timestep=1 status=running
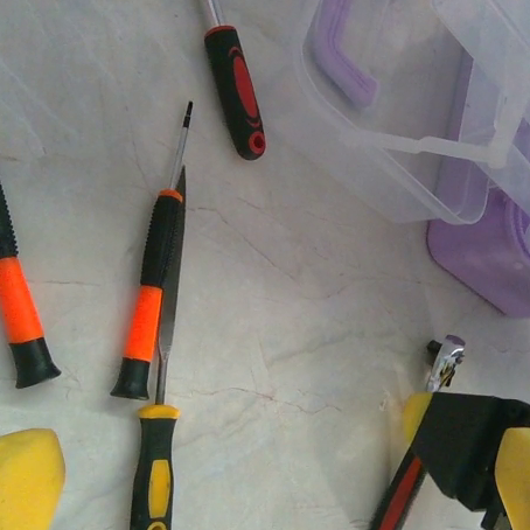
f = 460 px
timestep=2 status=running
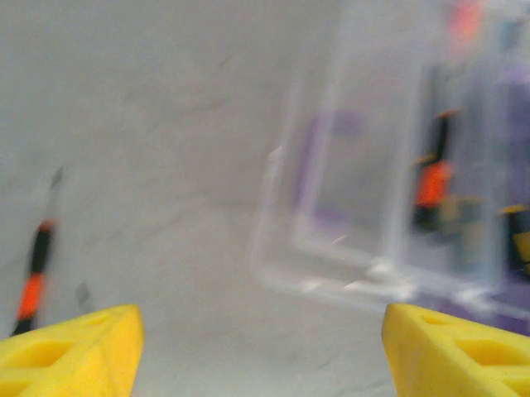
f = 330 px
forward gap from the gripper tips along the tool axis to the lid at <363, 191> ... 243 mm
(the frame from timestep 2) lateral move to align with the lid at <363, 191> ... right 109 mm
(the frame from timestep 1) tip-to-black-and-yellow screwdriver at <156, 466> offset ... left 50 mm, down 81 mm, forward 70 mm
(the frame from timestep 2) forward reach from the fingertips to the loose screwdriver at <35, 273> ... 149 mm
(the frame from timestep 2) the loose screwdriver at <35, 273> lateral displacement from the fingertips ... left 190 mm
